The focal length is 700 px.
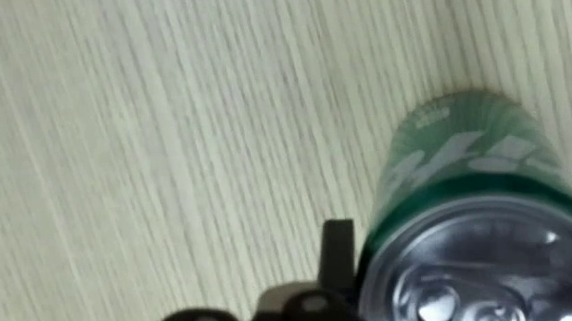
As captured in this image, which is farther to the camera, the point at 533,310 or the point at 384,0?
the point at 384,0

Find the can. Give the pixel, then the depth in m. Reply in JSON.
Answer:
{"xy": [492, 303], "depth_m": 0.136}

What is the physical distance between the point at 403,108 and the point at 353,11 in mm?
38

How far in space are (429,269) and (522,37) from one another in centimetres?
12.3

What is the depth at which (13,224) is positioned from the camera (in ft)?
0.955

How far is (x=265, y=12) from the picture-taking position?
9.74 inches

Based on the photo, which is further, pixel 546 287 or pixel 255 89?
pixel 255 89

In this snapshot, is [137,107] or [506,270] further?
[137,107]

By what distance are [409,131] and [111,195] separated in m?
0.127

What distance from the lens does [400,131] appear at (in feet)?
0.741

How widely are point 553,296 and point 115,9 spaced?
0.187 meters

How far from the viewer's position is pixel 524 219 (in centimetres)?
13.3

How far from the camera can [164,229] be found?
0.909 ft

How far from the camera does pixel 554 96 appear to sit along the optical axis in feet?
0.763

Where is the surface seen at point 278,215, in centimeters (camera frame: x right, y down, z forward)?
(-0.2, 2.1, 26.5)

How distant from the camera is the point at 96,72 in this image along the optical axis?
0.877 ft

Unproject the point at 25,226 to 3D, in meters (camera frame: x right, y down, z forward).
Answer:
(-0.104, 0.027, 0.290)

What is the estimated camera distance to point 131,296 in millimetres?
288
